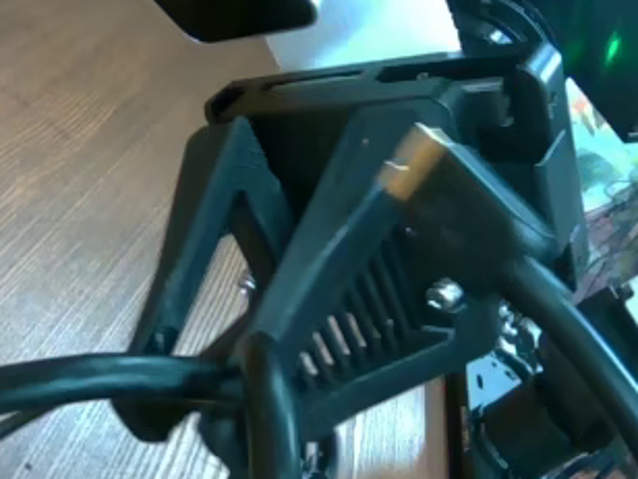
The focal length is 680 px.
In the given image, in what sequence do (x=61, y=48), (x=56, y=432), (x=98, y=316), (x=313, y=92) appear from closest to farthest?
(x=313, y=92) → (x=56, y=432) → (x=98, y=316) → (x=61, y=48)

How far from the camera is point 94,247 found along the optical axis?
0.42m

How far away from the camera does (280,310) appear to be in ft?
0.42

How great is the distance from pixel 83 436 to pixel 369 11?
25.7 centimetres

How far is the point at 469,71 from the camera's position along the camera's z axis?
15.9 cm

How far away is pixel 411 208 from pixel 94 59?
490 millimetres

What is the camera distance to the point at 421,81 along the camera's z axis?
154mm

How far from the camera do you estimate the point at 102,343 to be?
1.221 feet

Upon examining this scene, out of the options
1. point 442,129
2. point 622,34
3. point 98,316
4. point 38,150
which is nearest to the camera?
point 442,129

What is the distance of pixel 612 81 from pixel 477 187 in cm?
11.9

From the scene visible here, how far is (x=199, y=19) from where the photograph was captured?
16.0cm

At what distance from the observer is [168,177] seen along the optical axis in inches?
20.29

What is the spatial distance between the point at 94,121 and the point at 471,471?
37.3cm

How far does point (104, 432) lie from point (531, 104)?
27.5 centimetres

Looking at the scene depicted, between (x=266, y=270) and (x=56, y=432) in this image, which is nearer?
(x=266, y=270)

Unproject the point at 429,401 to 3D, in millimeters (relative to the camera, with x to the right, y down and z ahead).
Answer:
(87, 128, 533)

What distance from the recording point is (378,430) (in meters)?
0.47

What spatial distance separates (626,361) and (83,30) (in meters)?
0.50

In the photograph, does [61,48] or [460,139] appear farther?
[61,48]

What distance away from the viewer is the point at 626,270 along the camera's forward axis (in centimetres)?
248.1

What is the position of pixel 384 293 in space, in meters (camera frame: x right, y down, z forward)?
(0.014, 0.012, 0.152)

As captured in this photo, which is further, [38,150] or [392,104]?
[38,150]

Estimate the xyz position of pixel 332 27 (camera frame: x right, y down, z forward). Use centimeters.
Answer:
(0.3, -5.4, 17.4)
